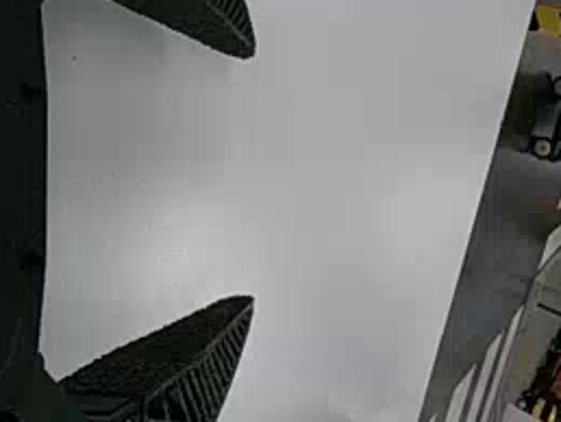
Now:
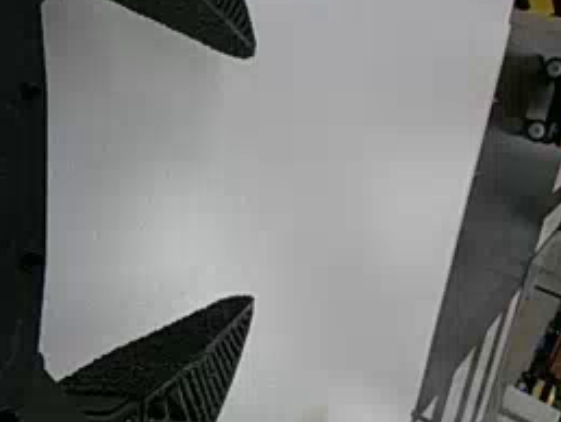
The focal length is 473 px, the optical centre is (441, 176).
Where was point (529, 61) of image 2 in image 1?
[537, 80]
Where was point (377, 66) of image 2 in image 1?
[391, 105]
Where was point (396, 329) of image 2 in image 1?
[401, 360]
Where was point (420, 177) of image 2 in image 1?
[429, 209]
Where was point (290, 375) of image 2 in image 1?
[294, 411]
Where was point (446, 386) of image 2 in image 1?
[446, 403]
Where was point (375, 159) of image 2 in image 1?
[385, 196]
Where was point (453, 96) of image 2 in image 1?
[464, 129]
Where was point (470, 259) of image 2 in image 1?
[473, 276]
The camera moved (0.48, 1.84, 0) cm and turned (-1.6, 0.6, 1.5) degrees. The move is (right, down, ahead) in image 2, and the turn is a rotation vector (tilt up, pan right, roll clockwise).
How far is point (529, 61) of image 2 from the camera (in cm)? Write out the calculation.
In image 1: (537, 80)
Lens distortion: small
Without the rotation = (537, 80) rotated by (1.6, -0.6, -1.5) degrees = (530, 64)
Shift in y = 64 − 61 = 3 px, too small to triangulate
Depth ≈ 360.2 cm
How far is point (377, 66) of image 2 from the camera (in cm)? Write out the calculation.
In image 1: (391, 105)
Lens distortion: small
Without the rotation = (391, 105) rotated by (1.6, -0.6, -1.5) degrees = (384, 93)
Shift in y = 93 − 66 = 27 px
Pixels from centre = 93 − 176 = -83 px
Depth = (focal length × move down − pixels from centre × move ahead) / shift = (473 × 1.84 − (-83) × 0) / 27 = (870.32 − 0) / 27 = 870.32 / 27 = 32.2 cm
